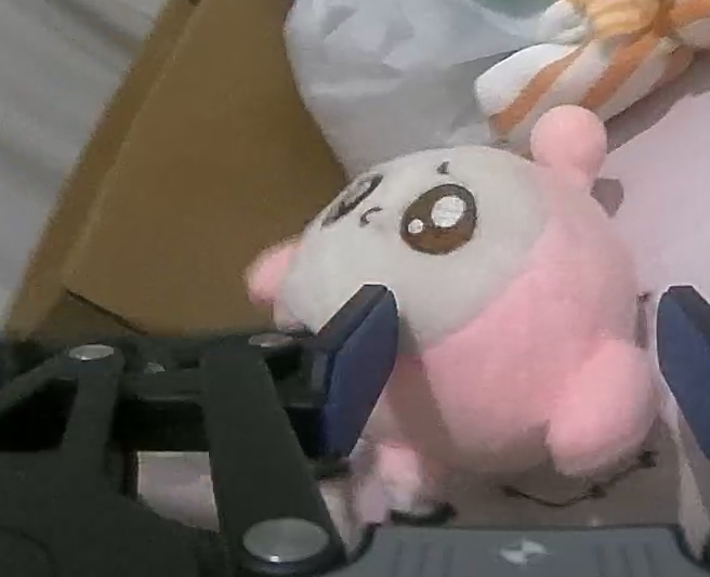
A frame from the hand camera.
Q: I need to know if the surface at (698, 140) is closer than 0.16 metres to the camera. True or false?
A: false
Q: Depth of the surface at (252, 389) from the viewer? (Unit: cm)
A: 9.1
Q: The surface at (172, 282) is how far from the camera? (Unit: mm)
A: 347
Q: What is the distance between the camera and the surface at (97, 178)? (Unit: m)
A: 0.631
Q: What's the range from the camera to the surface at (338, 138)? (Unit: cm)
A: 34.4
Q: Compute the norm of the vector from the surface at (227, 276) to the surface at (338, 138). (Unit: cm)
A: 8.0
